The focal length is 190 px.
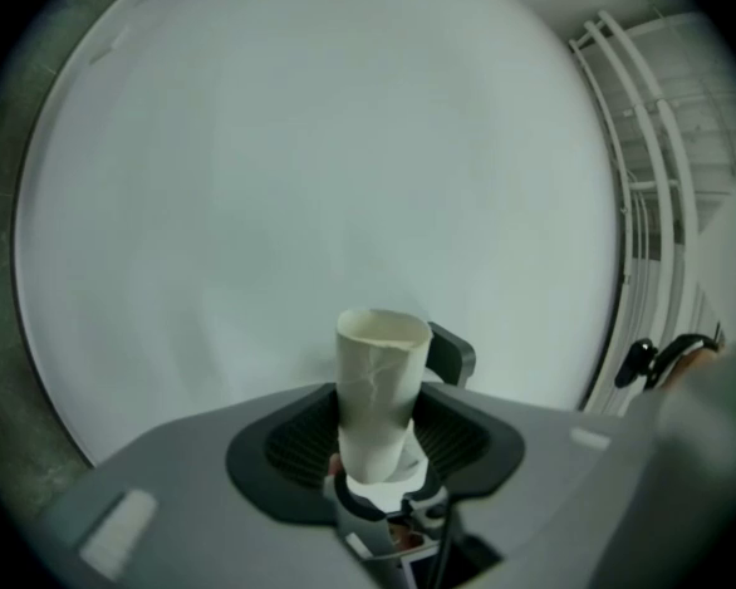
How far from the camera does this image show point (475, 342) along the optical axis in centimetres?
29.0

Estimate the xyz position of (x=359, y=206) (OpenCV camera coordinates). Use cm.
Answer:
(-1.0, -10.7, 21.6)

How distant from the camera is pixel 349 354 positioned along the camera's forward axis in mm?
88

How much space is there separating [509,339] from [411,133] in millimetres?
392

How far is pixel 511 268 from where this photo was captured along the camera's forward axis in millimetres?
290

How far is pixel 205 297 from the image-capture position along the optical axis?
185 millimetres

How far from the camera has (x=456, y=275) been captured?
0.263 meters

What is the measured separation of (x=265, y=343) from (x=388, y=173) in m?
0.263

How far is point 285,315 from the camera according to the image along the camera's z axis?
0.215 meters

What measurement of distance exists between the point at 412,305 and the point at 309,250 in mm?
150

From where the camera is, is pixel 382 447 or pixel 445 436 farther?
pixel 382 447

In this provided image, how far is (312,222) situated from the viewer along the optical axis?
20.6cm

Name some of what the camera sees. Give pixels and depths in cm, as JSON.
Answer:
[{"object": "empty tube", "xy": [377, 382], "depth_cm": 8.7}]

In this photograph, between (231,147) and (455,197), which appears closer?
(231,147)

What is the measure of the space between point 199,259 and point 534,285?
0.555 metres

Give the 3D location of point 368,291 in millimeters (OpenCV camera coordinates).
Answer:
(1, -3, 236)

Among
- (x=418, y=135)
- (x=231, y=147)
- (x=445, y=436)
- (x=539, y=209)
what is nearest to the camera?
(x=445, y=436)

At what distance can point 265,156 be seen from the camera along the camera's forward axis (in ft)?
0.582
